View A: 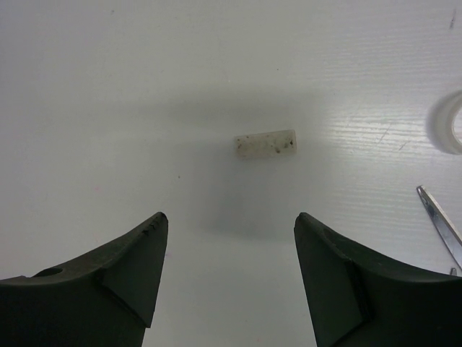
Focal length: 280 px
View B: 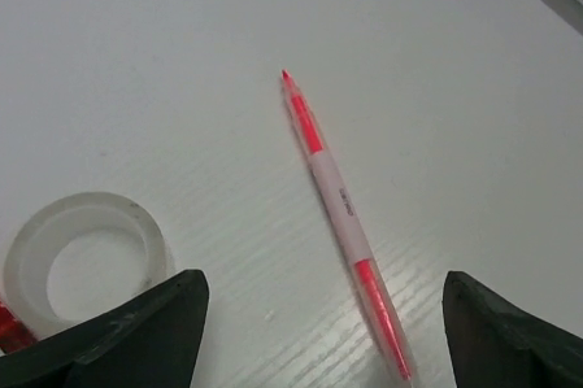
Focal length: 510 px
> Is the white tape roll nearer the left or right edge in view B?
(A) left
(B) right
(A) left
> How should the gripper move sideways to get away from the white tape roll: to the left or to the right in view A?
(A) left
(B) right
(A) left
